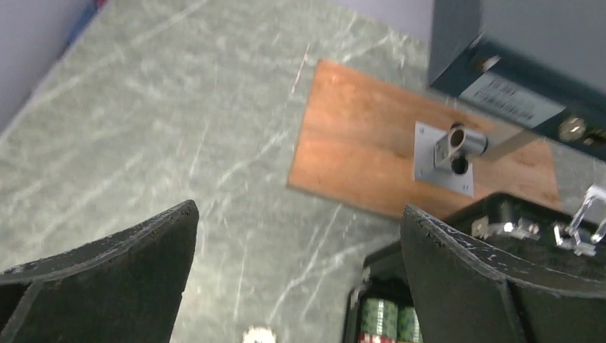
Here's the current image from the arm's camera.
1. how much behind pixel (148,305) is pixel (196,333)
0.242 metres
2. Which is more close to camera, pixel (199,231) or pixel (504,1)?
pixel (504,1)
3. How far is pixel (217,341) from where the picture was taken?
0.349 metres
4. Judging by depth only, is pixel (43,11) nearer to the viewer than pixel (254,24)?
yes
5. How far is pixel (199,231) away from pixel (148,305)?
0.292 metres
